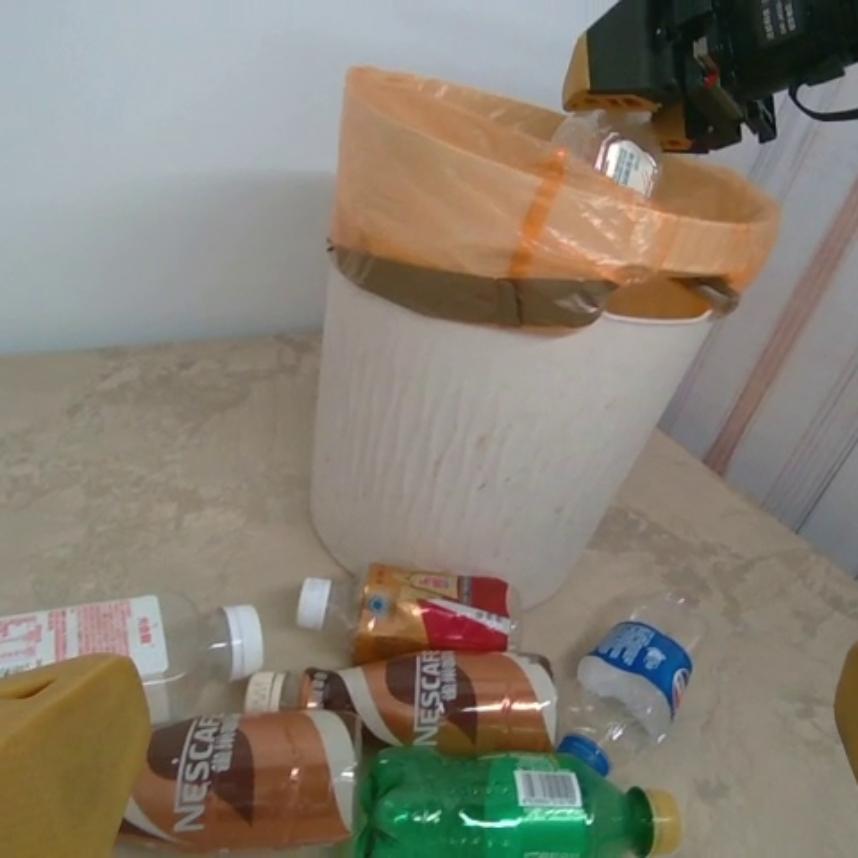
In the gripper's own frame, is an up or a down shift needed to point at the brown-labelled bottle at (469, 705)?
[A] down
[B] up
[A]

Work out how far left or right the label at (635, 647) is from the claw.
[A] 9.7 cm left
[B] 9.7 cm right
[B]

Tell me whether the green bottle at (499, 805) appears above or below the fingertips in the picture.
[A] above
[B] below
[B]

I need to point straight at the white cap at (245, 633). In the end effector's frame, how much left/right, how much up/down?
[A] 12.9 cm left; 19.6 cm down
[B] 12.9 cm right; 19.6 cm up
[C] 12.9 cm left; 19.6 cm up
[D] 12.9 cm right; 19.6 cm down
[A]

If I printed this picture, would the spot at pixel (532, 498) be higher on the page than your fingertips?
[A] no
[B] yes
[B]

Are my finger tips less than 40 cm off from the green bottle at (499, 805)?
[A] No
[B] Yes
[B]

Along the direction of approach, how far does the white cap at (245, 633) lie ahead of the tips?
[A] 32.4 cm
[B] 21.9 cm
[B]

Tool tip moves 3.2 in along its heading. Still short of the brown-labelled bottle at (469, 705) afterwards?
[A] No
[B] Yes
[B]

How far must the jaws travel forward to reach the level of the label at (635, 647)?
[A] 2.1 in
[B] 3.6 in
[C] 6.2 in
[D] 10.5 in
[D]

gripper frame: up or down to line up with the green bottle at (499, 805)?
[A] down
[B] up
[A]

